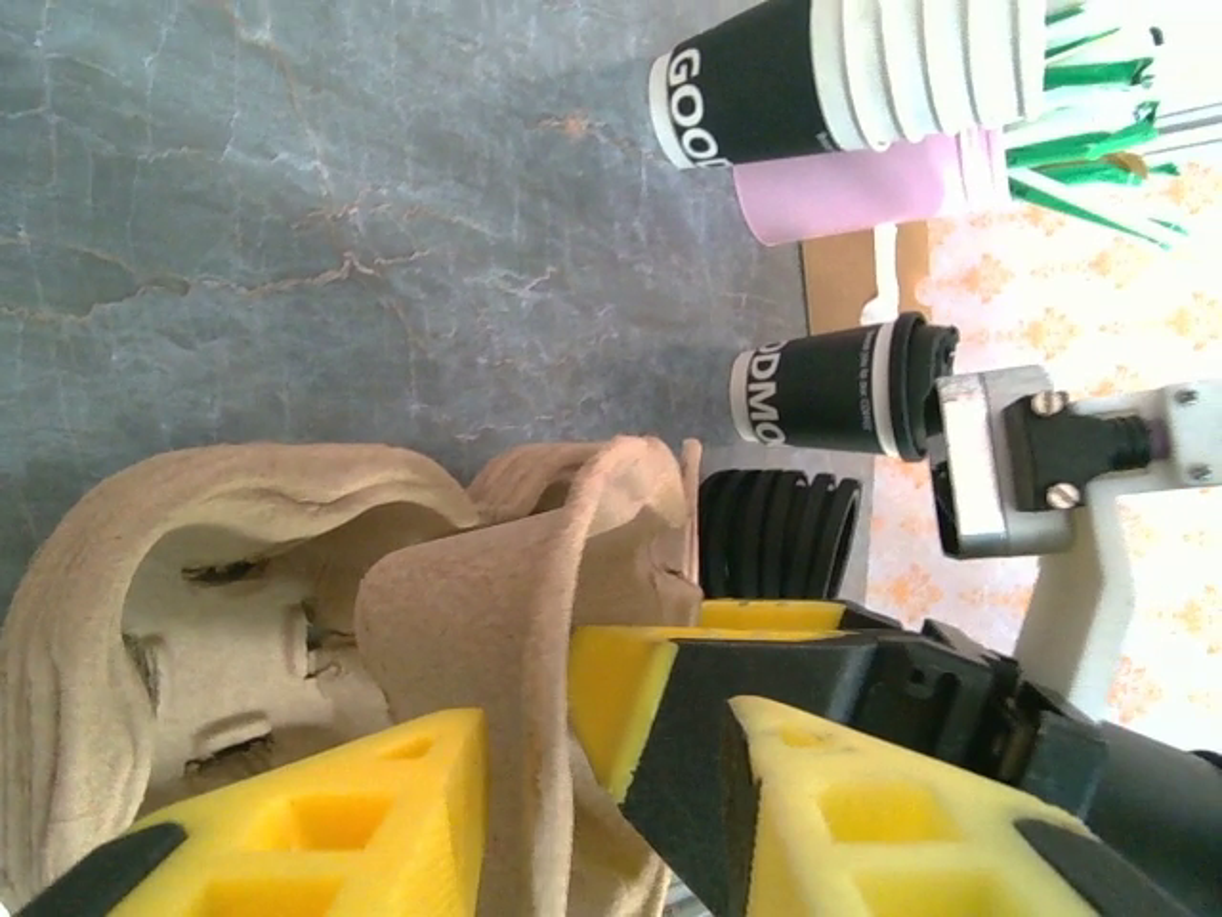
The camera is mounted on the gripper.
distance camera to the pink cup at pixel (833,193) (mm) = 467
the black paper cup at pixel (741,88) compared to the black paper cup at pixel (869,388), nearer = black paper cup at pixel (741,88)
